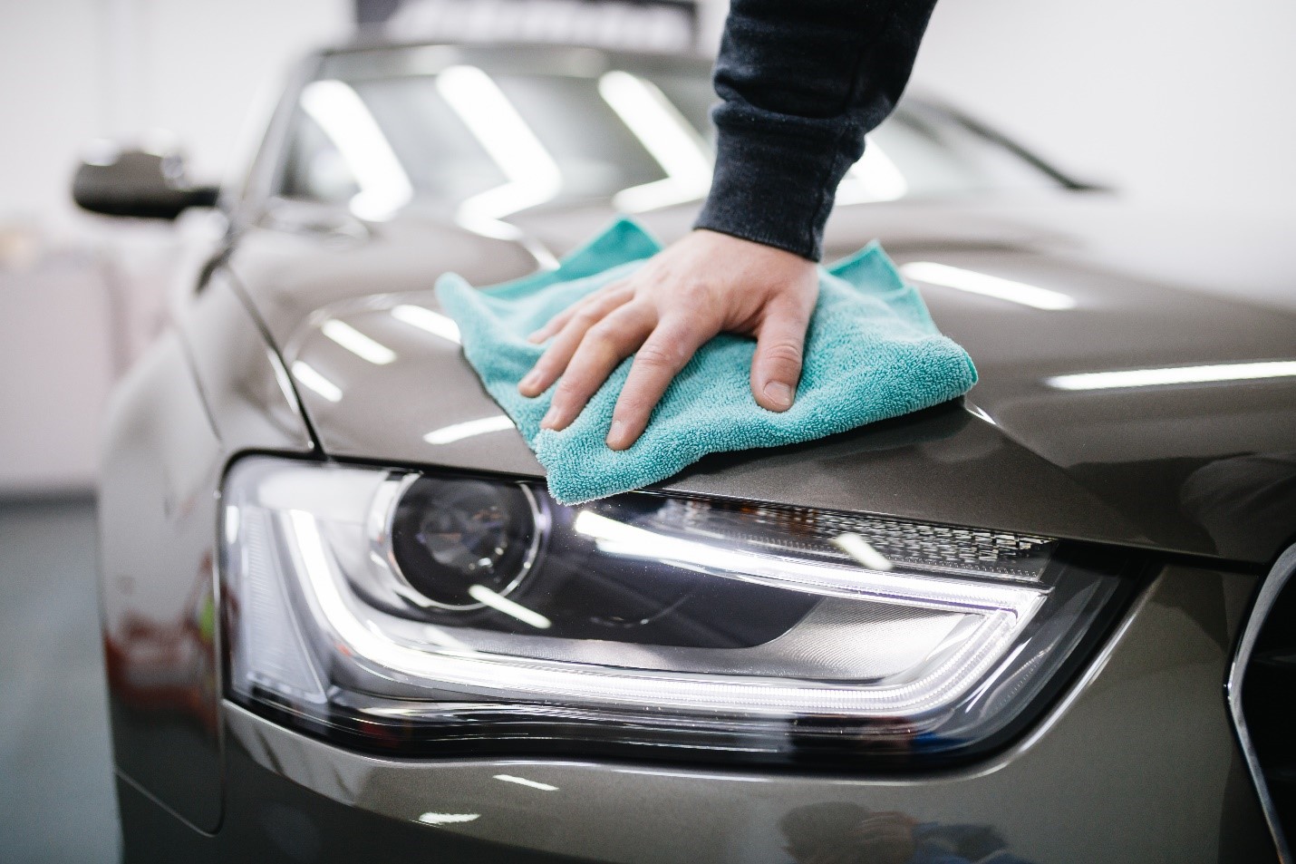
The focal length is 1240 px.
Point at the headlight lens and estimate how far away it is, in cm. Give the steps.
Pixel: (638, 619)
Edge pixels: (229, 599), (1085, 645)
Apparent size = √((1085 − 229)² + (645 − 599)²) = 857 px
Real size ≈ 52.5 cm
Distance = focal length × real size / apparent size = 1240 × 52.5 / 857 = 76.0 cm
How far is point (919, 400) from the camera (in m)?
0.779
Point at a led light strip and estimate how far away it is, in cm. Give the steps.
Pixel: (651, 681)
Edge pixels: (319, 614), (977, 681)
Apparent size = √((977 − 319)² + (681 − 614)²) = 661 px
Real size ≈ 40.1 cm
Distance = focal length × real size / apparent size = 1240 × 40.1 / 661 = 75.2 cm
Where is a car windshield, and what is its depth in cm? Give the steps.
Pixel: (570, 138)
Edge pixels: (292, 125), (1057, 183)
Apparent size = √((1057 − 292)² + (183 − 125)²) = 767 px
Real size ≈ 100.3 cm
Distance = focal length × real size / apparent size = 1240 × 100.3 / 767 = 162.2 cm
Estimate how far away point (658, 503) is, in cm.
77.0
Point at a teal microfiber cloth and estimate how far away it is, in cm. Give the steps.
Pixel: (713, 387)
Edge pixels: (479, 371), (970, 364)
Apparent size = √((970 − 479)² + (371 − 364)²) = 491 px
Real size ≈ 32.6 cm
Distance = focal length × real size / apparent size = 1240 × 32.6 / 491 = 82.3 cm
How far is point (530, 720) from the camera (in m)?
0.745
